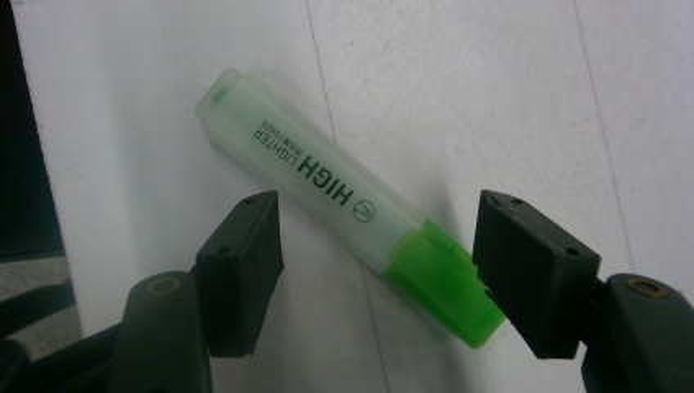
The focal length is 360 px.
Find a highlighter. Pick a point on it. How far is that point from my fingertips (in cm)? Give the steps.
Where the fingertips would meet: pixel (374, 217), depth ≈ 11.2 cm
Highlighter: pixel (254, 123), depth ≈ 11.9 cm
Forward = object depth - fingertip depth = 11.9 - 11.2 = 0.7 cm
Right of the fingertips ≈ -3.9 cm
Down from the fingertips ≈ -3.1 cm
Straight-line distance = √(forward² + right² + down²) = √(0.7² + (-3.9)² + (-3.1)²) = 5.0 cm
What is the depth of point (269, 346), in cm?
13.0
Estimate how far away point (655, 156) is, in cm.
12.5
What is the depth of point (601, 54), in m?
0.125
